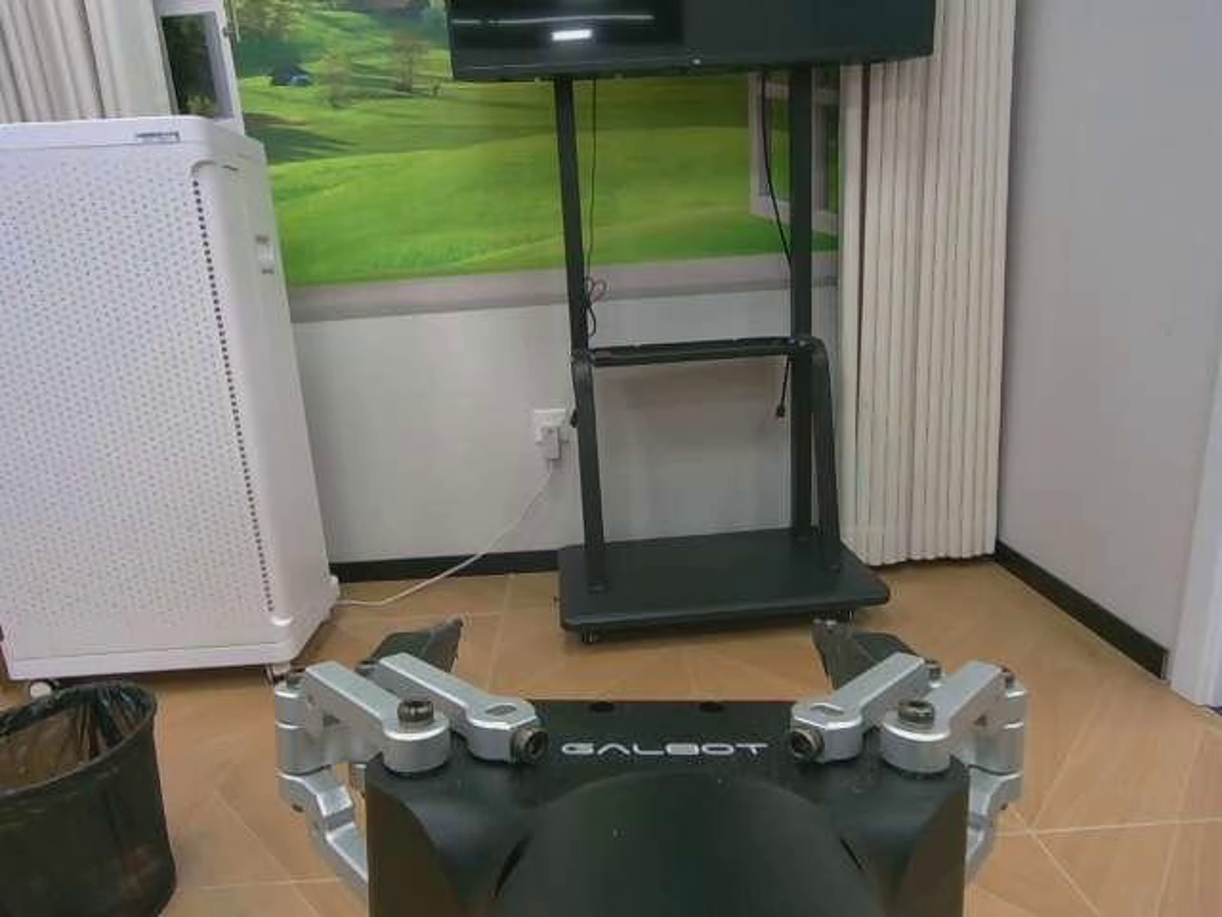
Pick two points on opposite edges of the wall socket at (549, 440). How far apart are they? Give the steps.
Actual size ≈ 12.5 cm
Endpoints: (549, 409), (549, 459)
Size in the image = 459 − 409 = 50 px
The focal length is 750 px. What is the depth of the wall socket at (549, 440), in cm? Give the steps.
Distance from the camera = focal length × actual size ÷ size in the image = 750 × 12.5 ÷ 50 = 187.5 cm
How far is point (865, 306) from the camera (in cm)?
168.0
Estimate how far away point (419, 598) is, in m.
1.847
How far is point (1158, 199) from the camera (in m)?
1.265
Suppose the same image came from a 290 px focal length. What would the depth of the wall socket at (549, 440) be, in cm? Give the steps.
Distance from the camera = focal length × actual size ÷ size in the image = 290 × 12.5 ÷ 50 = 72.5 cm
